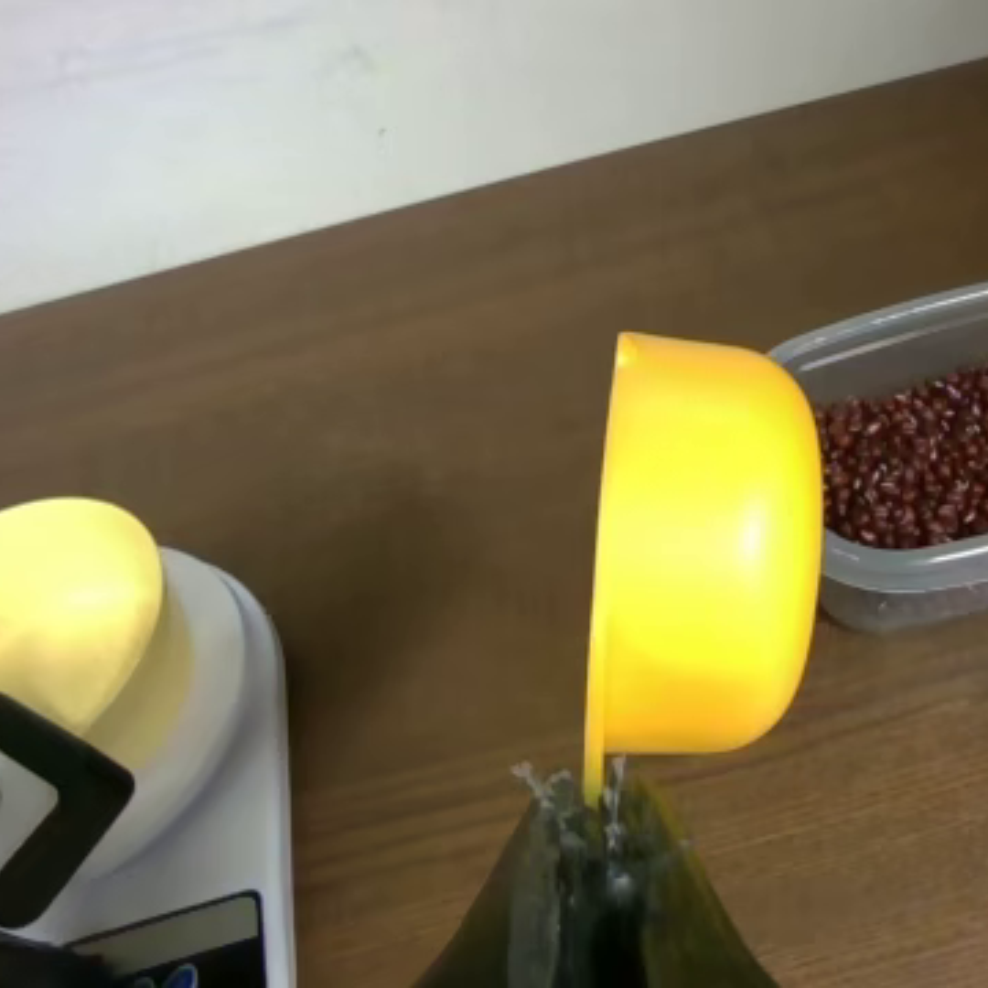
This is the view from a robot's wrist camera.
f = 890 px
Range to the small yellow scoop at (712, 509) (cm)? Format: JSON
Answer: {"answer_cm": 9.3}
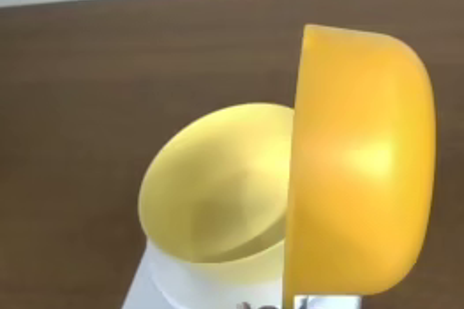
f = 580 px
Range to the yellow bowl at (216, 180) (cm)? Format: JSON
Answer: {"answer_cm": 39.4}
